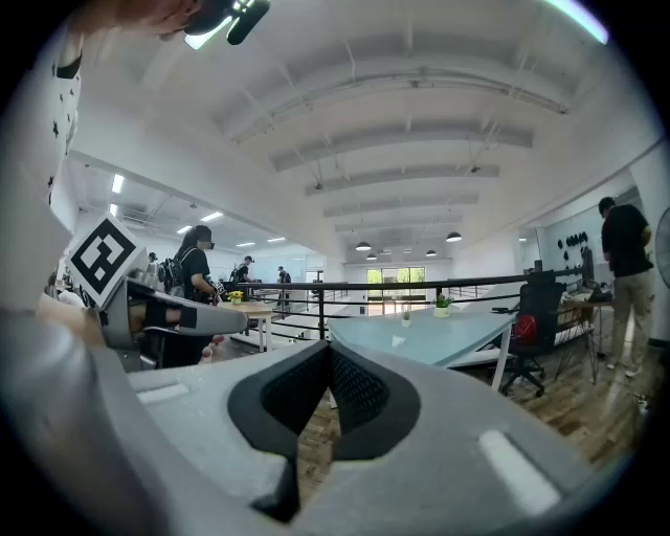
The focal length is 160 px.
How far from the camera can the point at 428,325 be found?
0.901 metres

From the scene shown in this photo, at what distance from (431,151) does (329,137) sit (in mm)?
2264

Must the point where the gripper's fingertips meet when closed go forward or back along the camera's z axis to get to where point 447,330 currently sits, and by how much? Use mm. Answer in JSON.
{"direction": "forward", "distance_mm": 655}

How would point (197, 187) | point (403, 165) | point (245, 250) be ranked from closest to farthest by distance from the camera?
point (197, 187) < point (403, 165) < point (245, 250)

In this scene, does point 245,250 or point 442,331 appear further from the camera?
point 245,250

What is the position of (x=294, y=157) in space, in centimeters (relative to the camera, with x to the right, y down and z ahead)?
(-79.3, -233.7, 302.9)

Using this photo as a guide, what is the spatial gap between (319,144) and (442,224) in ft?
17.496

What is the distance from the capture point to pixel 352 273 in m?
6.202

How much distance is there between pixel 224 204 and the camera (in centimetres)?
226.1

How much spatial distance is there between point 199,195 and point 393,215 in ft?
18.521

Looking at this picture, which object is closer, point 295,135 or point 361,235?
point 295,135

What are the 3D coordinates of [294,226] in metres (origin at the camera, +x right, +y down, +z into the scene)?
(-1.006, -1.051, 4.250)

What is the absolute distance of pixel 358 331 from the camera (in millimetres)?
894

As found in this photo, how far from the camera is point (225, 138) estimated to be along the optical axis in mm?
1969

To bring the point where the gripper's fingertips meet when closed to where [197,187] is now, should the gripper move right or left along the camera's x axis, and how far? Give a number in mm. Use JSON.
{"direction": "left", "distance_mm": 1931}

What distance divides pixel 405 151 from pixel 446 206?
2.933 metres

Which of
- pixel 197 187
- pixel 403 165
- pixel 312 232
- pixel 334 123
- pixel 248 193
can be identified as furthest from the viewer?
pixel 312 232

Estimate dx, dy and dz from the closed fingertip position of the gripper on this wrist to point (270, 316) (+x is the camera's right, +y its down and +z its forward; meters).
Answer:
(-0.631, 0.496, 1.462)

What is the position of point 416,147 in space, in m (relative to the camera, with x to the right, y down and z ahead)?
(1.811, -2.510, 2.683)

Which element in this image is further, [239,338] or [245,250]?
[245,250]

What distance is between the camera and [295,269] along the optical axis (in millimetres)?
5599

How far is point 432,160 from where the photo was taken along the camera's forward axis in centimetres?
300.6

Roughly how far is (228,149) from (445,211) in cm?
649.2

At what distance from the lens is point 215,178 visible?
6.570 feet

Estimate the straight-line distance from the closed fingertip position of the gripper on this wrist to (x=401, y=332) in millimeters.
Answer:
894

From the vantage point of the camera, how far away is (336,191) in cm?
444.0

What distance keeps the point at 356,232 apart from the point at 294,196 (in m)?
3.118
